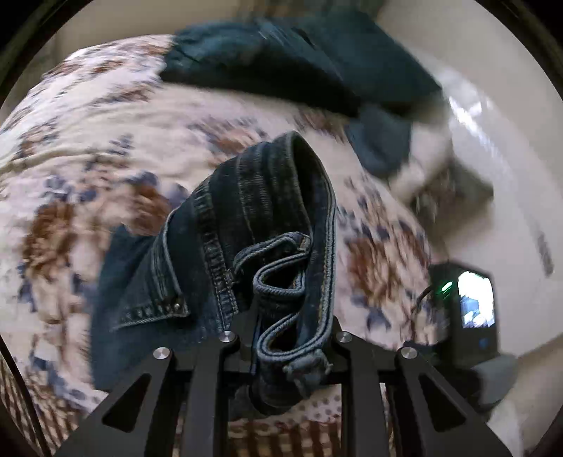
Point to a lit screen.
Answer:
[472, 302]

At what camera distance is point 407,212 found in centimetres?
51.2

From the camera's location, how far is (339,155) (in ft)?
1.653

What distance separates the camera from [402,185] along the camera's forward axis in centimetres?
49.1

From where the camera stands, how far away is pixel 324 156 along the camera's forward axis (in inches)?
18.75

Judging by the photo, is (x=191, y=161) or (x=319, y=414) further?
(x=191, y=161)

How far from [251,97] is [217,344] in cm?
61.2

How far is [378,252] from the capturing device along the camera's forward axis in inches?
15.63

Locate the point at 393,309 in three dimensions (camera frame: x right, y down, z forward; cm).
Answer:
(20.4, 13.2, 34.5)

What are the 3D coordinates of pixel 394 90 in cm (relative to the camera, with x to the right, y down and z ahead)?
(36.3, -47.7, 50.8)

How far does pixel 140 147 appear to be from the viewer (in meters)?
0.318

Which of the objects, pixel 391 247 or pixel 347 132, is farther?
pixel 347 132

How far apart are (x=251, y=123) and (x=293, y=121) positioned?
12.5cm

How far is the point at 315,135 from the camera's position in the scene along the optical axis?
510 mm

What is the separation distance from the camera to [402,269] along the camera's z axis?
402 millimetres

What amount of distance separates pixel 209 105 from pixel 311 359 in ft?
1.789

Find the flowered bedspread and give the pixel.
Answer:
[106,141]

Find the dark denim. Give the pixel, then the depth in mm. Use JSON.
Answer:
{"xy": [310, 60], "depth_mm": 461}

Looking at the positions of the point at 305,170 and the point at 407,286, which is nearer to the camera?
the point at 305,170

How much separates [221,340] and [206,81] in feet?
2.060
